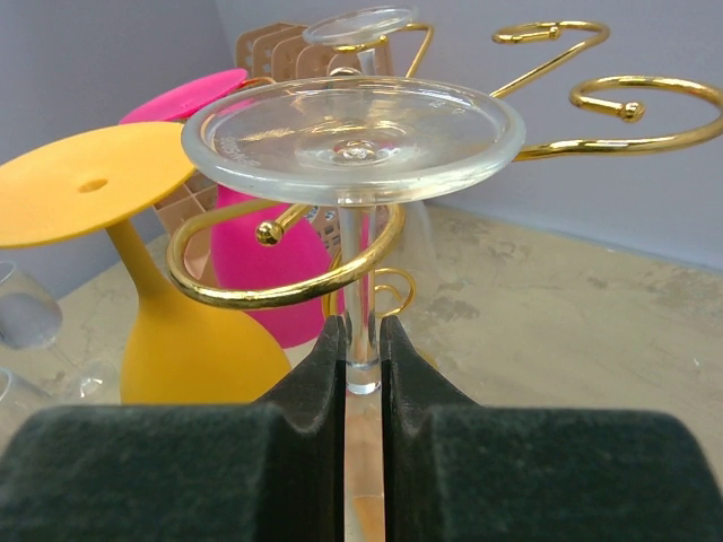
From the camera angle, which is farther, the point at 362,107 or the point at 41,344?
the point at 41,344

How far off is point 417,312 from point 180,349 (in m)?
0.401

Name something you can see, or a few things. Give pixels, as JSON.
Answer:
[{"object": "clear wine glass", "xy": [353, 136]}]

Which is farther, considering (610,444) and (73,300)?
(73,300)

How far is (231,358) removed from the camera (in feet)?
0.603

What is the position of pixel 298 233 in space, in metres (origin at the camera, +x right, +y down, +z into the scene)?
(-0.046, -0.029, 0.291)

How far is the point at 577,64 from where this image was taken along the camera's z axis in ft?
1.654

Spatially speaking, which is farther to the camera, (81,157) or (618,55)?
(618,55)

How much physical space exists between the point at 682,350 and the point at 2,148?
91.4 centimetres

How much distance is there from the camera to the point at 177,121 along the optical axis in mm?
227

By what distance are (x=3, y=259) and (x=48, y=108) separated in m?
0.240

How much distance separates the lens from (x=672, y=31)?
0.434m

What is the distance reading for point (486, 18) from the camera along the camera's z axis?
53.7 cm

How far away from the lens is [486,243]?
0.631 m

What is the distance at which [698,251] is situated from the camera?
1.750ft

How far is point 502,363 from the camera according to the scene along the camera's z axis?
0.471 m

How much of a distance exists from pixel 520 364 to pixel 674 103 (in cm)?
32.4

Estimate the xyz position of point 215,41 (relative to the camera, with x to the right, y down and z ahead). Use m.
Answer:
(-0.294, -0.450, 0.838)
